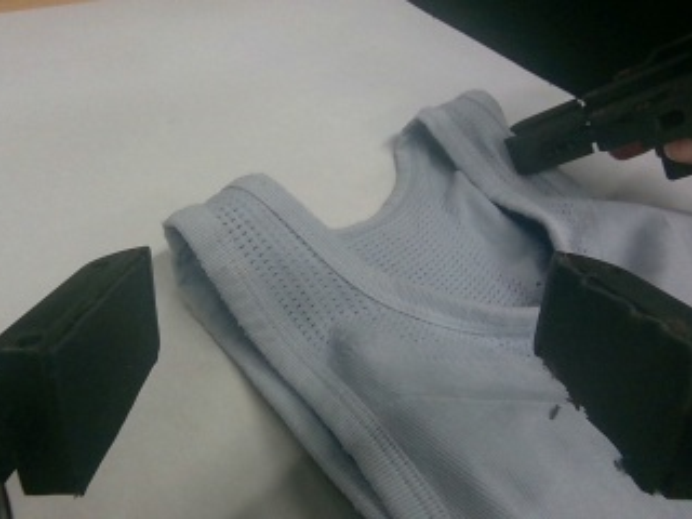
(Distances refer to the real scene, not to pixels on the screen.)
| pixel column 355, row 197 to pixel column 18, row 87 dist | 8 inches |
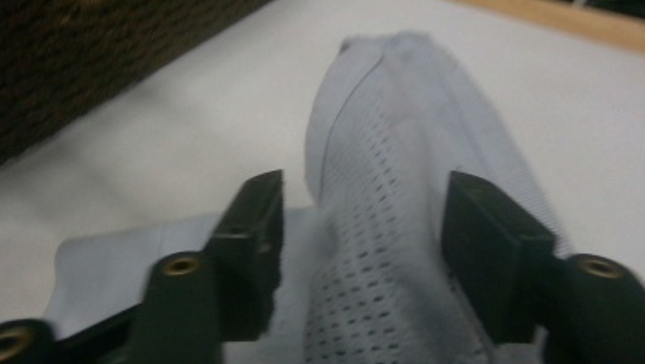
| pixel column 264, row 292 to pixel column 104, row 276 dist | 6 inches |
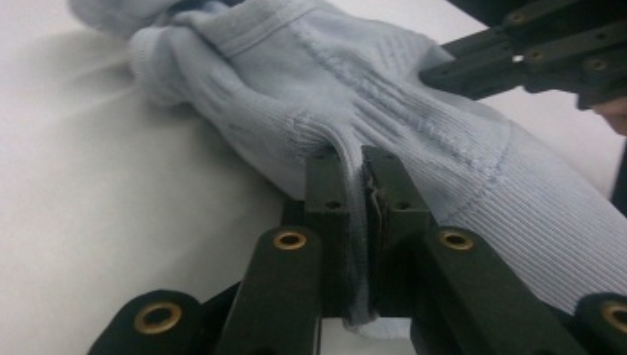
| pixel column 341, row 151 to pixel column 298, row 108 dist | 1 inch |
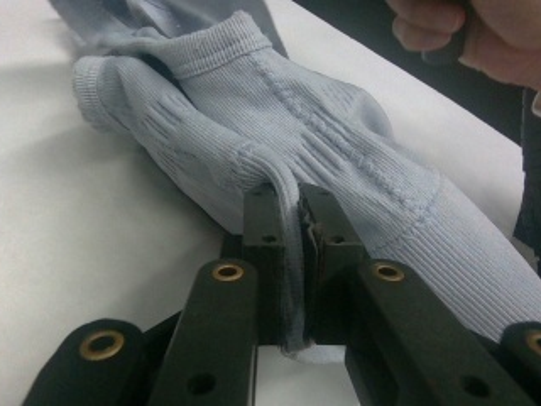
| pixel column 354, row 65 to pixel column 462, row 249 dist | 13 inches |
